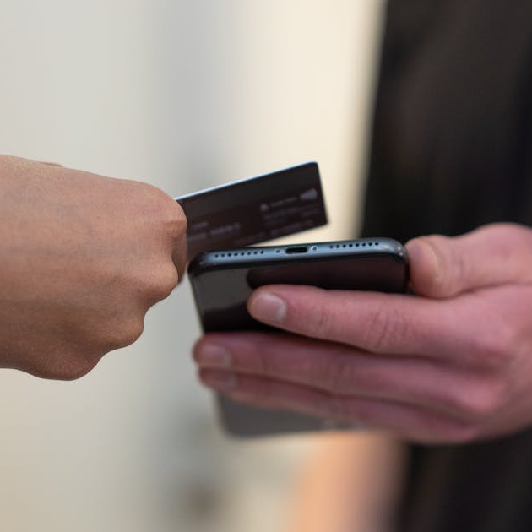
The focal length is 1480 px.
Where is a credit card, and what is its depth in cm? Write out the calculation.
Position in the image: (254, 209)
Edge pixels: (188, 227), (322, 191)
Size in pixels = √((322 - 188)² + (227 - 191)²) = 139 px
True size ≈ 4.8 cm
Depth = focal length · true size / size in pixels = 1480 · 4.8 / 139 = 51.1 cm
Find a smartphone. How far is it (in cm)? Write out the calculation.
Position in the image: (287, 267)
Edge pixels: (219, 396), (393, 238)
Size in pixels = √((393 - 219)² + (396 - 238)²) = 235 px
True size ≈ 8.2 cm
Depth = focal length · true size / size in pixels = 1480 · 8.2 / 235 = 51.6 cm
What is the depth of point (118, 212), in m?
0.45
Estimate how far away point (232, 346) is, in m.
0.56
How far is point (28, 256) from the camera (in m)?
0.44
